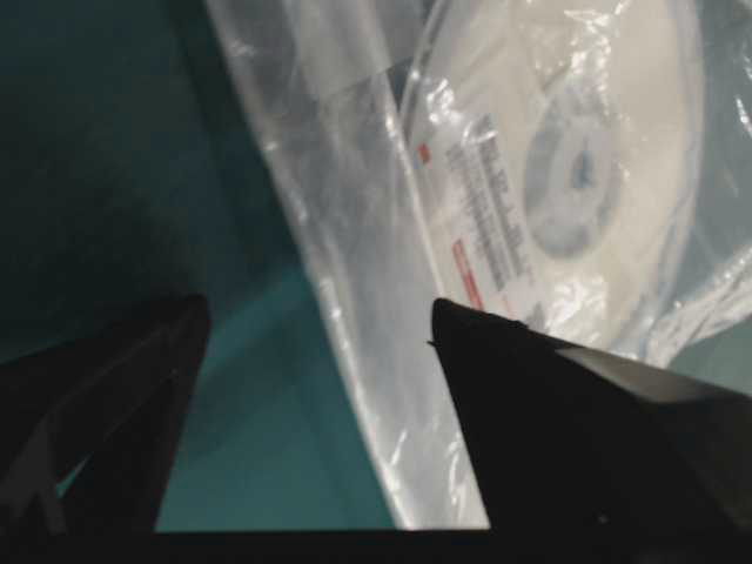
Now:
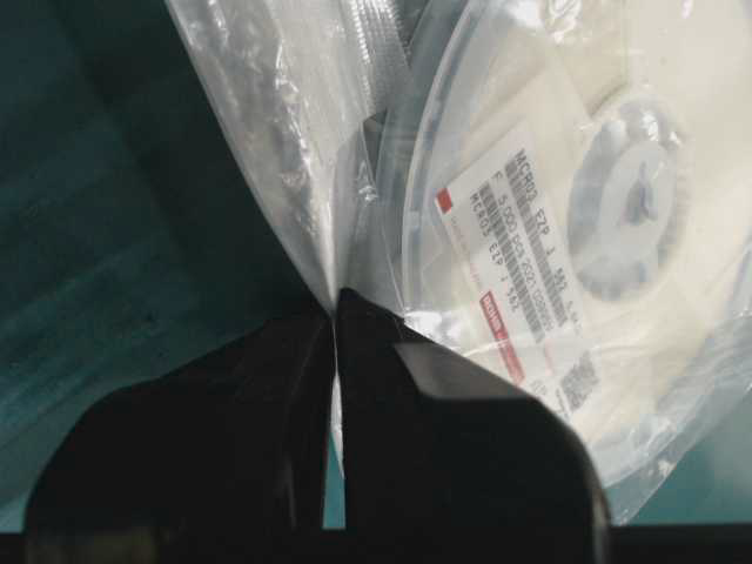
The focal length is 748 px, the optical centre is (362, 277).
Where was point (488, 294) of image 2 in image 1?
[458, 242]
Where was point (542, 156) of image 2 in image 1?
[504, 121]
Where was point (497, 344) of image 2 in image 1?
[466, 289]
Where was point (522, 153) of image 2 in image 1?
[487, 118]
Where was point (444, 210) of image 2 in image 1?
[424, 163]
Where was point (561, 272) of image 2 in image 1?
[517, 227]
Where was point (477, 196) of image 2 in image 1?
[450, 153]
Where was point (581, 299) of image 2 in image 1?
[534, 254]
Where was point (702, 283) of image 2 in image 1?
[634, 247]
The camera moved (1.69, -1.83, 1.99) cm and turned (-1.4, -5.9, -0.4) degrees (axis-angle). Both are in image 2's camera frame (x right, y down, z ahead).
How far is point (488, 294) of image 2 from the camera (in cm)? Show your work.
Match in image 1: (458, 242)
Lens distortion: small
Corrected for the turn = (458, 242) rotated by (1.4, 5.9, 0.4) degrees = (538, 224)
Disparity in y = 224 - 294 = -70 px
Pixels from centre = 224 - 277 = -53 px
Depth = (focal length · move down - pixels from centre · move ahead) / disparity = (748 · (-1.83) - (-53) · 1.99) / (-70) = (-1368.84 - (-105.47)) / (-70) = -1263.37 / (-70) = 18.0 cm
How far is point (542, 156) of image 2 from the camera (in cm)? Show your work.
Match in image 1: (504, 121)
Lens distortion: small
Corrected for the turn = (504, 121) rotated by (1.4, 5.9, 0.4) degrees = (588, 99)
Disparity in y = 99 - 156 = -57 px
Pixels from centre = 99 - 277 = -178 px
Depth = (focal length · move down - pixels from centre · move ahead) / disparity = (748 · (-1.83) - (-178) · 1.99) / (-57) = (-1368.84 - (-354.22)) / (-57) = -1014.62 / (-57) = 17.8 cm
